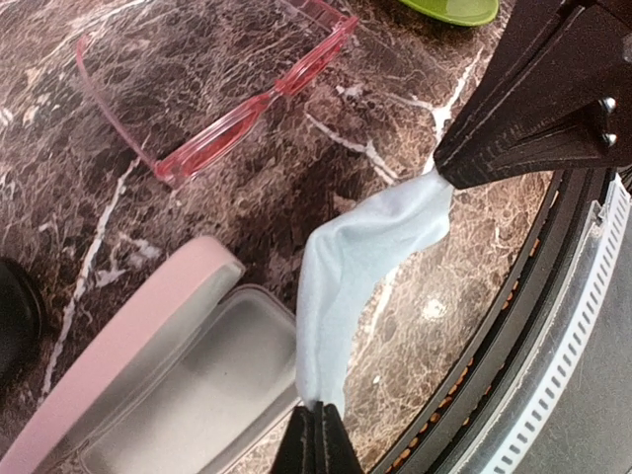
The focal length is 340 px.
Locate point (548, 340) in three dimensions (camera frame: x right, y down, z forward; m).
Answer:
(0.193, 0.081, 0.215)

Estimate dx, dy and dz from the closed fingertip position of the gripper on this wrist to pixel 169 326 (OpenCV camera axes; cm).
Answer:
(-5.0, -2.4, 1.5)

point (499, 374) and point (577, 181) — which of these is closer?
point (499, 374)

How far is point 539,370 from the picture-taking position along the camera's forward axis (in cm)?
21.1

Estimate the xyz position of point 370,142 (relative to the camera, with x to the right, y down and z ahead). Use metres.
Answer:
(0.040, -0.061, 0.207)

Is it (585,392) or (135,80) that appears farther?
(585,392)

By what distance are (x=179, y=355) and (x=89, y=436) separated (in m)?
0.083

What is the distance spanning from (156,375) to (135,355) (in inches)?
3.44

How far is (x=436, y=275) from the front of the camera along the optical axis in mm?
205

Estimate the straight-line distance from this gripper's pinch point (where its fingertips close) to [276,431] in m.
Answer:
0.105

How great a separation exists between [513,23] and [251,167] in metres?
0.152

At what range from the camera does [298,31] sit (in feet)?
0.685

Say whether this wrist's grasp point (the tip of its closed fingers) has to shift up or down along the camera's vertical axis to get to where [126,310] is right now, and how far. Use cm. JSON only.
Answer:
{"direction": "up", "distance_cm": 3.1}

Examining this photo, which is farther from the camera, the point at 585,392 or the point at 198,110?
the point at 585,392

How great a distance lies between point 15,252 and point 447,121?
1.006 feet

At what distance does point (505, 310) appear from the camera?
21.4 cm

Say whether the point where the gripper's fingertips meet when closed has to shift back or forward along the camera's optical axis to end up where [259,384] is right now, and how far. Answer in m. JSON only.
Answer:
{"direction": "forward", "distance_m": 0.086}

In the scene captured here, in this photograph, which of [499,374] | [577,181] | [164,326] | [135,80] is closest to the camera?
[164,326]

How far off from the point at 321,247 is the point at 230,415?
0.399 feet

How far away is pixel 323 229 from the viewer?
0.123m

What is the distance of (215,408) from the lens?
0.565 feet

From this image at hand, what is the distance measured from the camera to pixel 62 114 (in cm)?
17.3

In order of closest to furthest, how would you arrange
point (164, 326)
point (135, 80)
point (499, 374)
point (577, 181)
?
point (164, 326)
point (135, 80)
point (499, 374)
point (577, 181)

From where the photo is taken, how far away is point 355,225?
12.2 centimetres

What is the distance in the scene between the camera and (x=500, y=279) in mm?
215

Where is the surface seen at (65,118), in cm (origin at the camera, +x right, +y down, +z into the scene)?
(-15.8, -7.8, 17.3)

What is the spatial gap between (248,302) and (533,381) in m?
0.225
